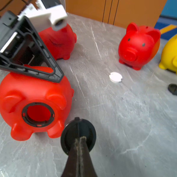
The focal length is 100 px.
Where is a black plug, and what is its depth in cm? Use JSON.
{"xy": [78, 132], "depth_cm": 9.7}
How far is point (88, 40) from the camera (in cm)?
44.2
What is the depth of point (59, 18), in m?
0.178
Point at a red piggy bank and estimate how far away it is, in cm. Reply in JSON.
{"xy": [32, 92], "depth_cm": 12.6}
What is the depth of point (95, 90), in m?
0.257
